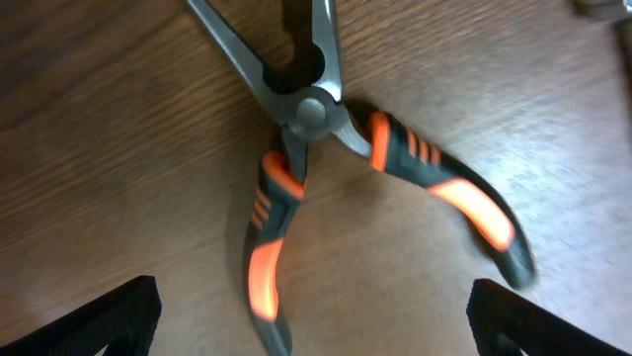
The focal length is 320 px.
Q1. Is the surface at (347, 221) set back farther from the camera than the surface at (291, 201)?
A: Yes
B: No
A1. A

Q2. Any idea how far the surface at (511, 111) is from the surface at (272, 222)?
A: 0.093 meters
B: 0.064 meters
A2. A

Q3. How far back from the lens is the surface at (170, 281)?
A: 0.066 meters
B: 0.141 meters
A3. B

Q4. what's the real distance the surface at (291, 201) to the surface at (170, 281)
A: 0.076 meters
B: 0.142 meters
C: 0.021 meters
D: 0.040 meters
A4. A

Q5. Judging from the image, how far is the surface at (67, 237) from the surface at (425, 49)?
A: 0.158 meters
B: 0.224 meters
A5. A

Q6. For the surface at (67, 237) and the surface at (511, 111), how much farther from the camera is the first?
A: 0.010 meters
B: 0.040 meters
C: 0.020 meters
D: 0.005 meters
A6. C

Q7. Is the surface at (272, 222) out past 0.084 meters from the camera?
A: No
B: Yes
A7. B

